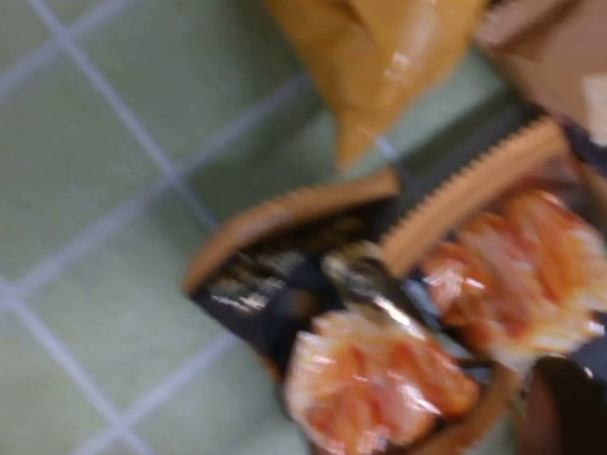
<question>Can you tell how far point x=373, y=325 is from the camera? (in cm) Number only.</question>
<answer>17.2</answer>
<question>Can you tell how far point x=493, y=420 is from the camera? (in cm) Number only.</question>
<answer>18.3</answer>
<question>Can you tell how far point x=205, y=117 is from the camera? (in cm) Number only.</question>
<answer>20.2</answer>
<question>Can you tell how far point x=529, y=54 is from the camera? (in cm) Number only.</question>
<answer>20.0</answer>
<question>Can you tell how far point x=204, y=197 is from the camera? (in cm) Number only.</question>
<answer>20.2</answer>
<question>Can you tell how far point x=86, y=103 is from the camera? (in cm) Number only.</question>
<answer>19.7</answer>
